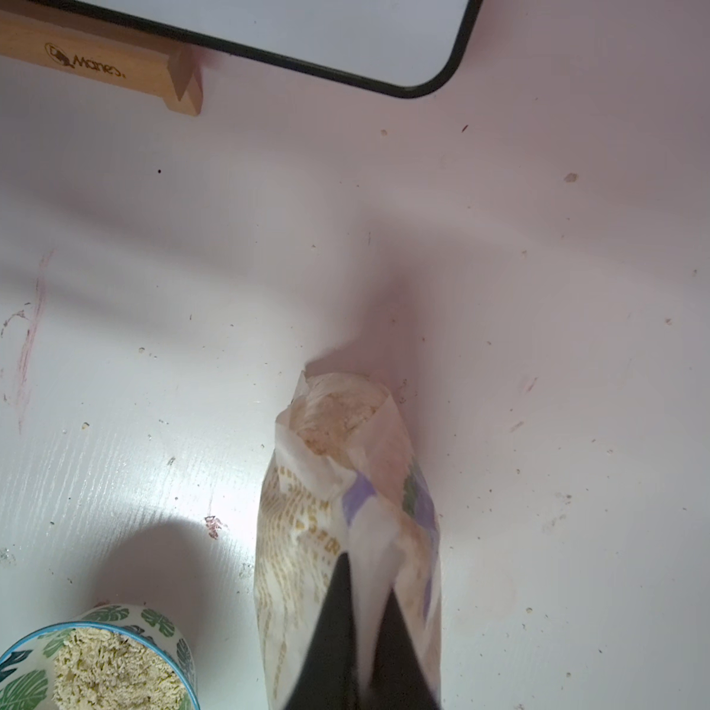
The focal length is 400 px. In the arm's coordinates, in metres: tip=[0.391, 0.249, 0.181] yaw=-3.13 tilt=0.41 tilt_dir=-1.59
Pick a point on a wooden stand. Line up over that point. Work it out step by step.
Wooden stand: pixel (51, 38)
Spot straight below the gripper: (353, 417)
Offset right in the picture ≈ -0.143 m
Offset up in the picture ≈ 0.181 m
Picture right, in the arm's axes = (cos(yaw), sin(yaw)) = (cos(-3.13), sin(-3.13)) = (-1.000, -0.012)
Picture up, in the arm's axes = (-sin(yaw), cos(yaw)) = (0.012, -1.000)
Move = offset right × picture right + offset up × picture up = -0.143 × (-1.000, -0.012) + 0.181 × (0.012, -1.000) = (0.145, -0.179) m
Goal = tip + move = (0.391, 0.249) + (0.145, -0.179) = (0.536, 0.070) m
Length of the move = √(0.145² + (-0.179)²) = 0.230 m
Already lined up (within 0.02 m)? 0.230 ≥ 0.02, so no
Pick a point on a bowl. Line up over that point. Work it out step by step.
Bowl: pixel (20, 678)
Spot straight below the gripper: (353, 417)
Offset right in the picture ≈ -0.192 m
Offset up in the picture ≈ -0.136 m
Picture right, in the arm's axes = (cos(yaw), sin(yaw)) = (cos(-3.13), sin(-3.13)) = (-1.000, -0.012)
Picture up, in the arm's axes = (-sin(yaw), cos(yaw)) = (0.012, -1.000)
Move = offset right × picture right + offset up × picture up = -0.192 × (-1.000, -0.012) + (-0.136) × (0.012, -1.000) = (0.190, 0.138) m
Goal = tip + move = (0.391, 0.249) + (0.190, 0.138) = (0.581, 0.387) m
Length of the move = √(0.190² + 0.138²) = 0.235 m
Already lined up (within 0.02 m)? 0.235 ≥ 0.02, so no
